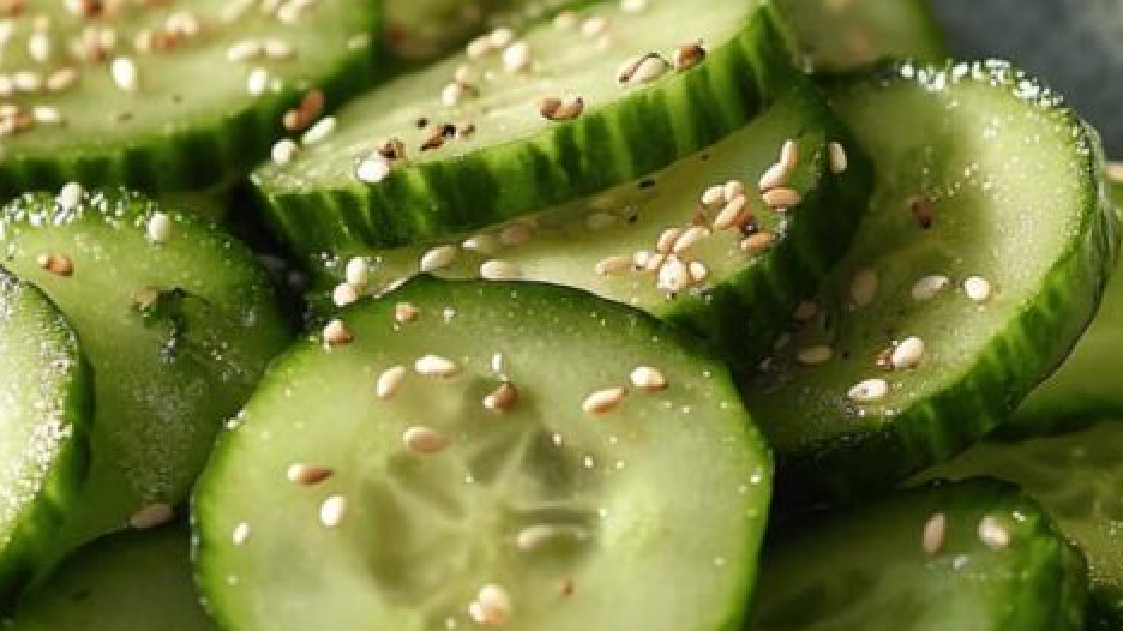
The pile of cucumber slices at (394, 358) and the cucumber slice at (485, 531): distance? The distance is about 0.8 inches.
